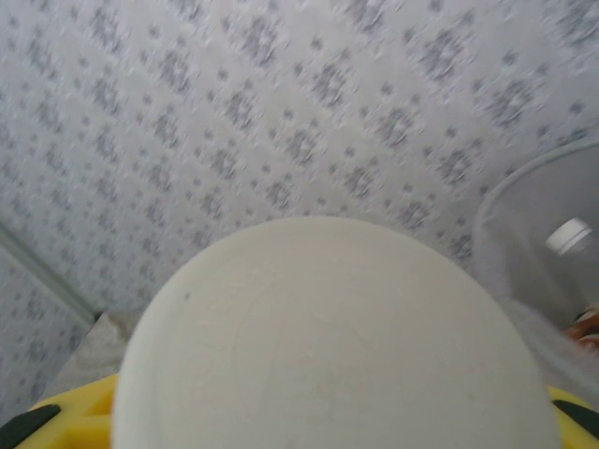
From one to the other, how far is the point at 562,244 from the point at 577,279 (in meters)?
0.041

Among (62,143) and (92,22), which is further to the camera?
(62,143)

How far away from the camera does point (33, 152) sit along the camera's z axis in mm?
575

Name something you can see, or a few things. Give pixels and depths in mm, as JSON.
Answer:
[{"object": "white bottle", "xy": [328, 347], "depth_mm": 61}]

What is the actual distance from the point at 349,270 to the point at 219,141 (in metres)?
0.442

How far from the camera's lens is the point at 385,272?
72 mm

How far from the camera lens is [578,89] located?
34.6 centimetres

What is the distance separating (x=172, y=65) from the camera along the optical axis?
16.73 inches

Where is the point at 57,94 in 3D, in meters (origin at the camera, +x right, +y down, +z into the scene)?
(-0.329, -0.177, 0.489)

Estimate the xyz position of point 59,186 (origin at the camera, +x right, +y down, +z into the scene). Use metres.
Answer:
(-0.410, -0.065, 0.614)

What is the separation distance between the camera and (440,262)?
0.074 meters

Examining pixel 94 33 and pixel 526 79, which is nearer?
pixel 526 79

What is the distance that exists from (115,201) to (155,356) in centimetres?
61.9

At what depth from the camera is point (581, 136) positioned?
37.3 centimetres

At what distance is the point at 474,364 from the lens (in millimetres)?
61

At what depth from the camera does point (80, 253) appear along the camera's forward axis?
0.737 m

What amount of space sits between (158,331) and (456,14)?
0.378m

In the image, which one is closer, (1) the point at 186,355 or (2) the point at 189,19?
(1) the point at 186,355
